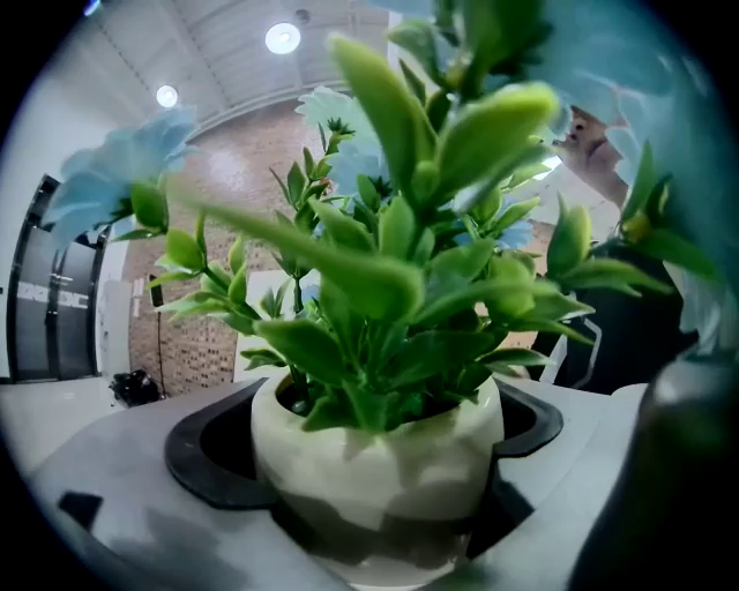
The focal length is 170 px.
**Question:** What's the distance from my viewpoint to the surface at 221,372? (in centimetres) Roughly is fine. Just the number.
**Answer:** 142

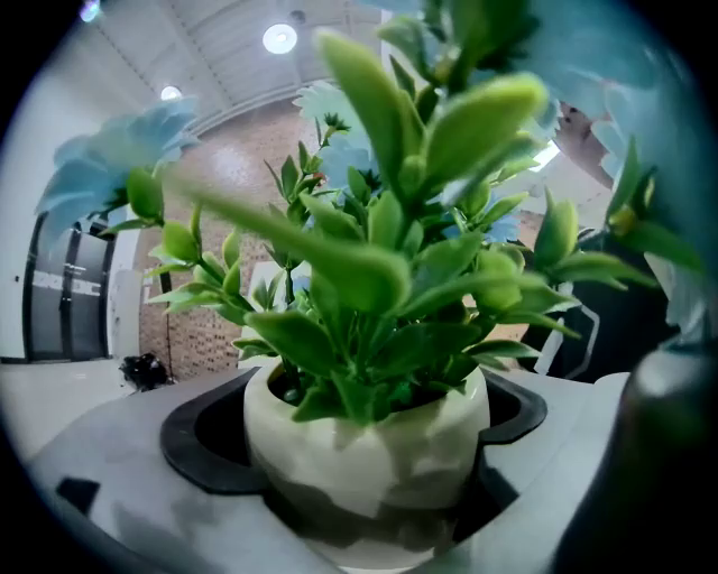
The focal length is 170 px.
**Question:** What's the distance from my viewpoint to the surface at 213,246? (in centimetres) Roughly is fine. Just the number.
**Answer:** 174

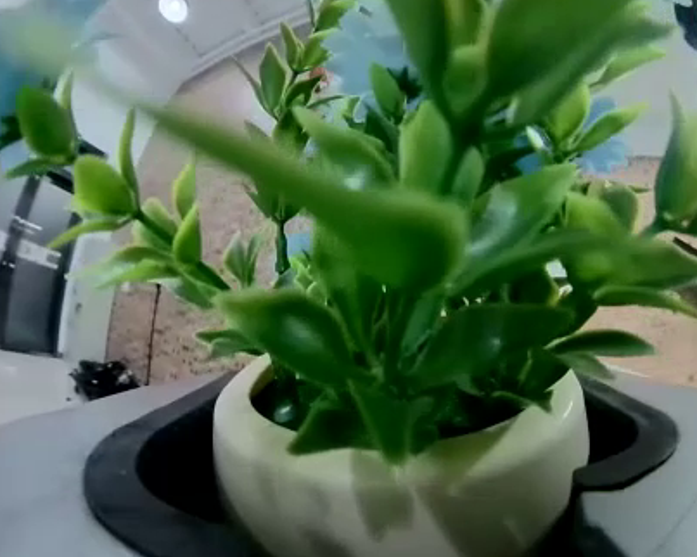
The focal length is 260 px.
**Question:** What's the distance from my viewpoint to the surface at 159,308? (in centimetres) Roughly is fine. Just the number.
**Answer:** 256

